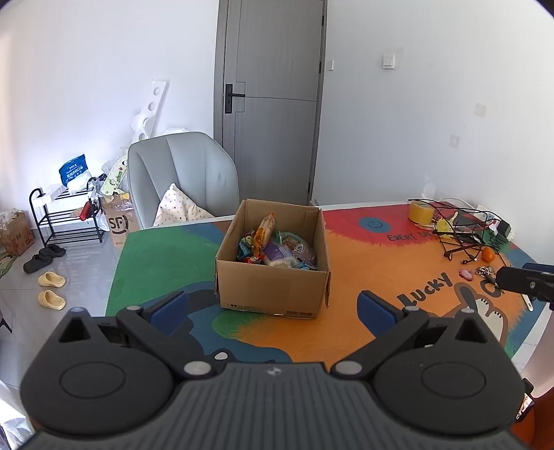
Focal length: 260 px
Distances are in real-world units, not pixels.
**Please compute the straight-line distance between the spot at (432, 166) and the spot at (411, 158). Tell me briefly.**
roughly 15.0cm

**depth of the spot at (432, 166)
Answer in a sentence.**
It's about 101.3cm away.

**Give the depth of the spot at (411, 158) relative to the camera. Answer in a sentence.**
The camera is 113.9cm from the spot at (411, 158).

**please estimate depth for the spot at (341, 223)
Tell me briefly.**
About 66.5cm from the camera.

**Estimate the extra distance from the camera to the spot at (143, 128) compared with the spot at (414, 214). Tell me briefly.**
80.4cm behind.

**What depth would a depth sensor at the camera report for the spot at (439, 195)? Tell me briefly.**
Roughly 100.1cm.

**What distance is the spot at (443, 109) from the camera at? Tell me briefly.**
Depth: 87.1cm.

